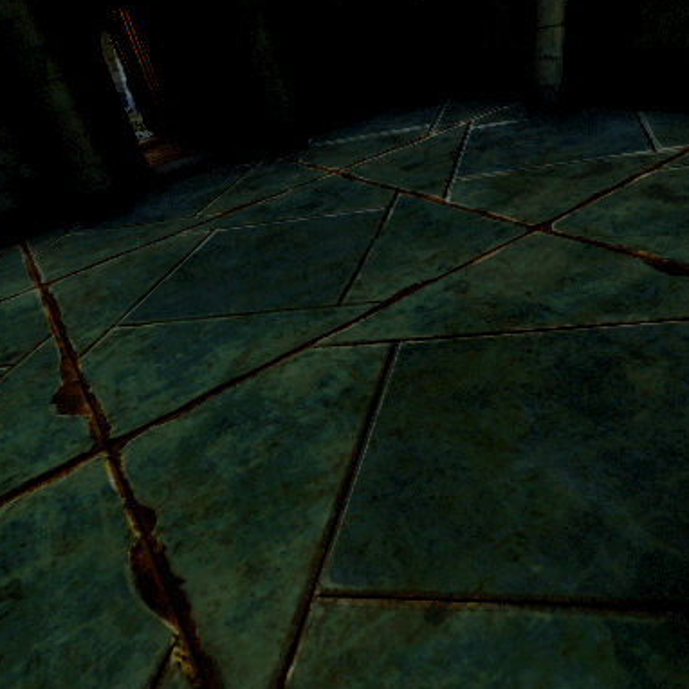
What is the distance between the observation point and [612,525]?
266 cm

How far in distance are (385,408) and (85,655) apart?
2105mm

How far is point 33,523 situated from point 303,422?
5.79ft

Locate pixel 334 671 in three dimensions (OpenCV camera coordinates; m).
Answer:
(-0.04, 1.39, 2.41)

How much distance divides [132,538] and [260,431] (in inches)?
39.4

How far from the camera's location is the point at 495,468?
3.14 meters

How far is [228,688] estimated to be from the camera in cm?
247

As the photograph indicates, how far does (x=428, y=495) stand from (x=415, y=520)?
0.18m

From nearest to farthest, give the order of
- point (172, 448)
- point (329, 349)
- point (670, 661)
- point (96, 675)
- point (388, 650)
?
point (670, 661) < point (388, 650) < point (96, 675) < point (172, 448) < point (329, 349)

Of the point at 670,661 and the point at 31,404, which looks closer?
the point at 670,661

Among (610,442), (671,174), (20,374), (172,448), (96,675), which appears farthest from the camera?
(671,174)

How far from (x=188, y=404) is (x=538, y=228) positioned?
3.67m

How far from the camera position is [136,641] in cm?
277

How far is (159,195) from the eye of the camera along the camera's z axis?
9.82m

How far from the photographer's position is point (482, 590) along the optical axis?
2.55m

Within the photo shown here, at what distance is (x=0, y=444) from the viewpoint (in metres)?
4.52

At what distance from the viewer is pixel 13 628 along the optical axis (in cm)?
302

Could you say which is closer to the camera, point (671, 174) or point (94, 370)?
point (94, 370)

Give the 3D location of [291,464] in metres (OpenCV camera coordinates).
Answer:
(-0.32, 0.74, 3.56)

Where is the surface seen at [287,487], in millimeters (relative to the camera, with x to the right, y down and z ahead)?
(-326, 846, 3399)

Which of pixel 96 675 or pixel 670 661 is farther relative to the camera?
pixel 96 675

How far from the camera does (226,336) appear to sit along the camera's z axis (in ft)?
16.9

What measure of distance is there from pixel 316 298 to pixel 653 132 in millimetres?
5069
